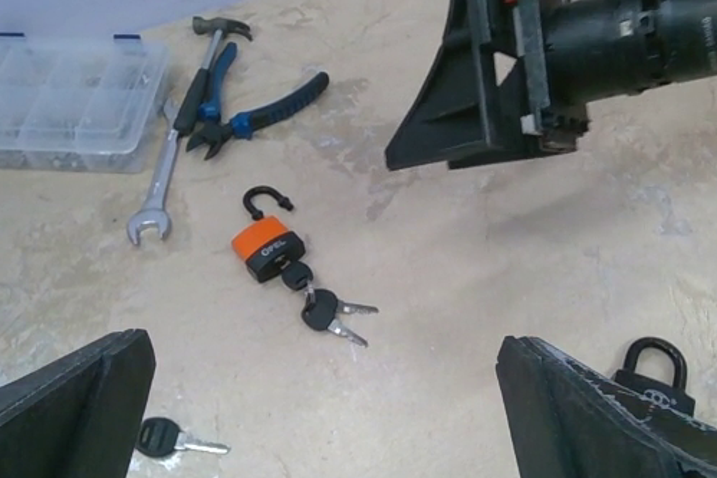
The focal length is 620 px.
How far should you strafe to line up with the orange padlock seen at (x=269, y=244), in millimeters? It's 59 millimeters to the left.
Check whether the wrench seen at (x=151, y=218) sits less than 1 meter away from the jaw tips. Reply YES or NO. YES
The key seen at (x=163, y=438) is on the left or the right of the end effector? I'd say left.
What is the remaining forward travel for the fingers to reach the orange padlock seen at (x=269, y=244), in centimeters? 23.8 centimeters in the pointing direction.
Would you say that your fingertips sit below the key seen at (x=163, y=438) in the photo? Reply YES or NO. NO.
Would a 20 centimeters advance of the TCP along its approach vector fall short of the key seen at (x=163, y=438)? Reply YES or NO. NO
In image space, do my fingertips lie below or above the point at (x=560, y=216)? In the image, the fingertips are below the point at (x=560, y=216).
